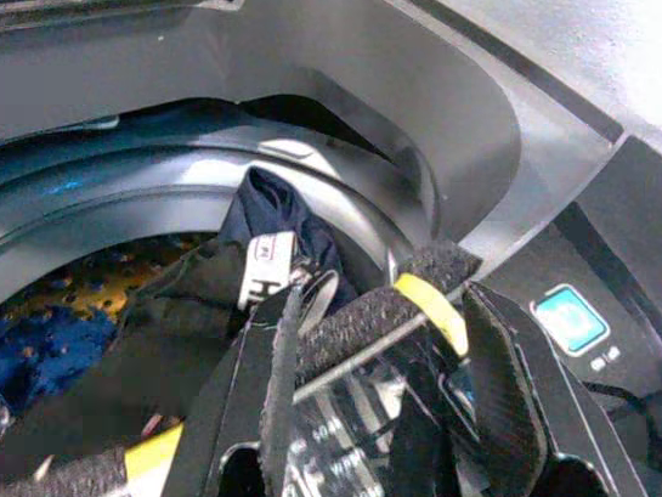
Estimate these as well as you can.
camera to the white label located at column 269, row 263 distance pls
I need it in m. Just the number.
0.340

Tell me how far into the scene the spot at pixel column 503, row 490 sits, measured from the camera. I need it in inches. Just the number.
3.2

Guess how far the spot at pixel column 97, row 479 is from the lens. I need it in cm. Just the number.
11.2

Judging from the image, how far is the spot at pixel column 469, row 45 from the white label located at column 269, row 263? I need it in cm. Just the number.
18.6

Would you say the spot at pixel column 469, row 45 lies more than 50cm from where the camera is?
No.

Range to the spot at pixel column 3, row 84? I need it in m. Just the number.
0.283

